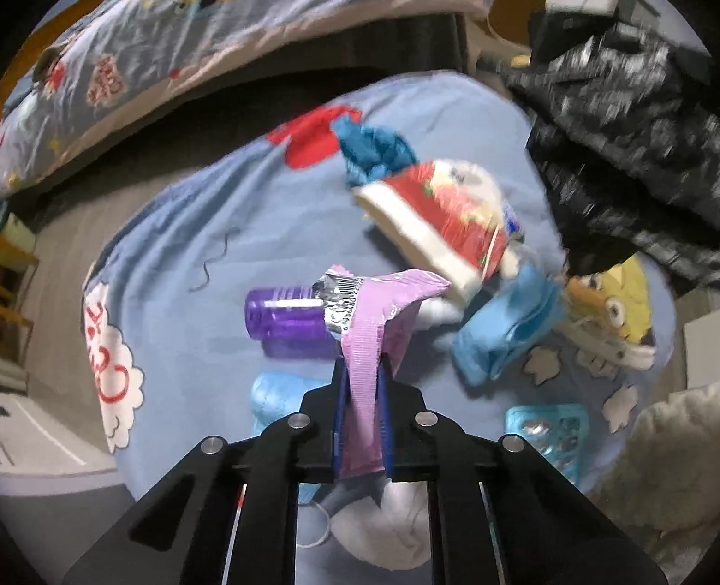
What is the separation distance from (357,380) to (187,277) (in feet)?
0.54

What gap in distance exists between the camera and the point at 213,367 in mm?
167

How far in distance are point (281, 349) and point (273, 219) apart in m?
0.10

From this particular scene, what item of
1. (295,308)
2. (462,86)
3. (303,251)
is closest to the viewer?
(295,308)

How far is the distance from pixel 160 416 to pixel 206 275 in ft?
0.37

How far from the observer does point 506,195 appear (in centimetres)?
20.1

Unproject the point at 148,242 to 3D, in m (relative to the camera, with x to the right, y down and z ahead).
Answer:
(-0.181, -0.043, 0.190)

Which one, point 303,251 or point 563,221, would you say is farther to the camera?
point 303,251

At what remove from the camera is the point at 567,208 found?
0.220 feet

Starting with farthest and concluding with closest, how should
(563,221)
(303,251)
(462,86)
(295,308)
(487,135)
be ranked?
1. (462,86)
2. (487,135)
3. (303,251)
4. (295,308)
5. (563,221)

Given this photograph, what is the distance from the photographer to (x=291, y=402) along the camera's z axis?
0.409 ft

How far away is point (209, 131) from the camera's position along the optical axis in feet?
1.95

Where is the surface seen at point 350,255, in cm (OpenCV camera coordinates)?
(-0.7, -2.5, 19.2)

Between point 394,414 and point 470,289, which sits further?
point 470,289

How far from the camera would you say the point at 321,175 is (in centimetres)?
21.3

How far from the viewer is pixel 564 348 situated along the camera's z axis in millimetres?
159

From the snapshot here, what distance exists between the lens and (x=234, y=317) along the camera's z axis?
0.589 feet

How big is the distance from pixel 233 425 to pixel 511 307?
179 mm

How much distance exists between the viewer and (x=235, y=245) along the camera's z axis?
199mm

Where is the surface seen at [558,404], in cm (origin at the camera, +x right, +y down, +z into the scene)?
(12.7, 7.2, 13.8)

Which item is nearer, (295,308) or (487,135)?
(295,308)

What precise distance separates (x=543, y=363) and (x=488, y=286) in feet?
0.22

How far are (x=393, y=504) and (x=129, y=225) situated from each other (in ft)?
1.01
